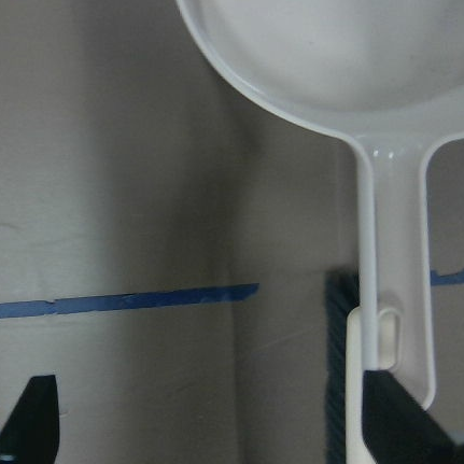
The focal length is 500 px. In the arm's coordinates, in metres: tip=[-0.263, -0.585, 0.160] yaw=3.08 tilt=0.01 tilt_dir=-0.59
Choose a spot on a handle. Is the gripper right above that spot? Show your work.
Handle: pixel (393, 162)
Going straight down, the gripper lands at: (191, 268)
Offset right in the picture ≈ 0.106 m
Offset up in the picture ≈ 0.068 m
Picture right, in the arm's axes = (cos(yaw), sin(yaw)) = (cos(3.08), sin(3.08)) = (-0.998, 0.062)
Picture up, in the arm's axes = (-sin(yaw), cos(yaw)) = (-0.062, -0.998)
Move = offset right · picture right + offset up · picture up = 0.106 · (-0.998, 0.062) + 0.068 · (-0.062, -0.998) = (-0.110, -0.061) m
Goal = tip + move = (-0.263, -0.585) + (-0.110, -0.061) = (-0.373, -0.646) m
Distance to move = √((-0.110)² + (-0.061)²) = 0.126 m
Lined up (within 0.02 m)? 0.126 ≥ 0.02, so no
